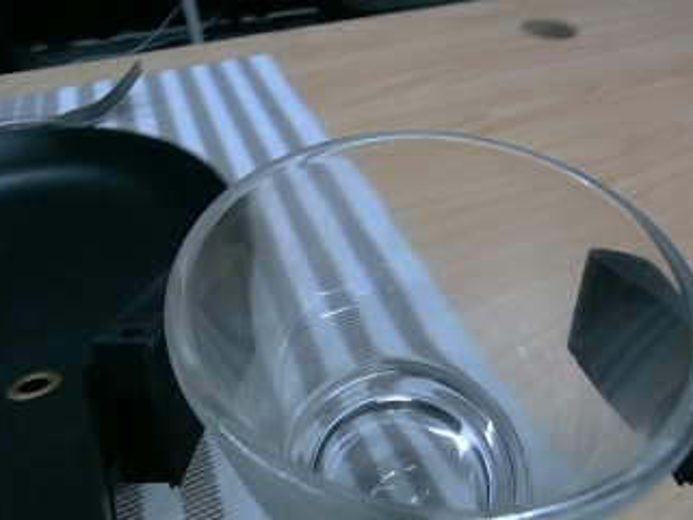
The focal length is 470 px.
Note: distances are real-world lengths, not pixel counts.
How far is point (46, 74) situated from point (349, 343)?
1.150 ft

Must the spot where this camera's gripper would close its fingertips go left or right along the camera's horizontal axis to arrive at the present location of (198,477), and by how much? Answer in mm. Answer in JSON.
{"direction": "left", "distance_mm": 63}

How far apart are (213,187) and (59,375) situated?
16.3cm

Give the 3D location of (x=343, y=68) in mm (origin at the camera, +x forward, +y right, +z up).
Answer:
(355, -2, 145)

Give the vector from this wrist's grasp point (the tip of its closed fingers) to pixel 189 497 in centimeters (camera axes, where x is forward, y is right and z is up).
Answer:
(3.8, -6.5, -6.8)

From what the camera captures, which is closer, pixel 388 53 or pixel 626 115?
pixel 626 115

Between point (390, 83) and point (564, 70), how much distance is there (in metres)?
0.134

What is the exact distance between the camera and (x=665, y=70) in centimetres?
34.7

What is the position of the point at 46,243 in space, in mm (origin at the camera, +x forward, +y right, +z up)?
(220, -137, 7)

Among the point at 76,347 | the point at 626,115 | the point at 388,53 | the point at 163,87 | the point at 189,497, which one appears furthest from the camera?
the point at 388,53

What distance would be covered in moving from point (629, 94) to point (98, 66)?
0.393 meters

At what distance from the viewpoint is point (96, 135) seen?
245 mm

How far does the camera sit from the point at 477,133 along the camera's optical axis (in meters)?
0.292

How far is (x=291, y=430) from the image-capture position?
12.8 cm

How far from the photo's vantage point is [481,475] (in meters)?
0.123

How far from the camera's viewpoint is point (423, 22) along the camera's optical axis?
414mm

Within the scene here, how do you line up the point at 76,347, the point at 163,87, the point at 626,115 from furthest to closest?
the point at 163,87, the point at 626,115, the point at 76,347

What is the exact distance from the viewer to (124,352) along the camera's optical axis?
0.219 feet

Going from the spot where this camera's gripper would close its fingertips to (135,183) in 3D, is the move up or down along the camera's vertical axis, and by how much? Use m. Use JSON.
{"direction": "up", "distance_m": 0.046}

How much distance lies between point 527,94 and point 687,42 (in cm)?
18.2

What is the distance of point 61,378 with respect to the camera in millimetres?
66

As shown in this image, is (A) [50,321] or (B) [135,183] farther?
(B) [135,183]

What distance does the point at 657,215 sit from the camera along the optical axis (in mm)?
236

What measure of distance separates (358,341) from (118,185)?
16.5 cm

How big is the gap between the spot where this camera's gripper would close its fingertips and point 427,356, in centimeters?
4.1

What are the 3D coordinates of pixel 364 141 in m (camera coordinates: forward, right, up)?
(0.103, 0.004, 0.026)

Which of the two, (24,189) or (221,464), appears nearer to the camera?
(221,464)
